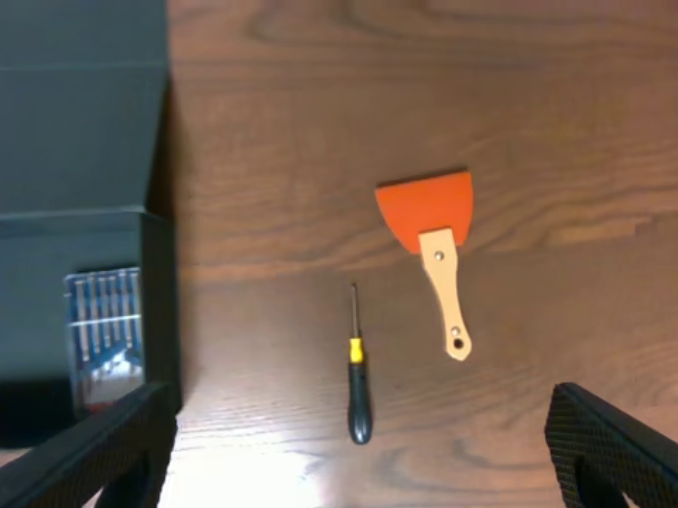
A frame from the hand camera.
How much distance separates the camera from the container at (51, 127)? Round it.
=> 17 in
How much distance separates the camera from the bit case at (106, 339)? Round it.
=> 17 in
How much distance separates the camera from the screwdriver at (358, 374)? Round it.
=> 17 in
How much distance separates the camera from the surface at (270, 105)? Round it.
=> 19 in
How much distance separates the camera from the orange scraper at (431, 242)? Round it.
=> 18 in
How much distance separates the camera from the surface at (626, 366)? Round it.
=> 18 in
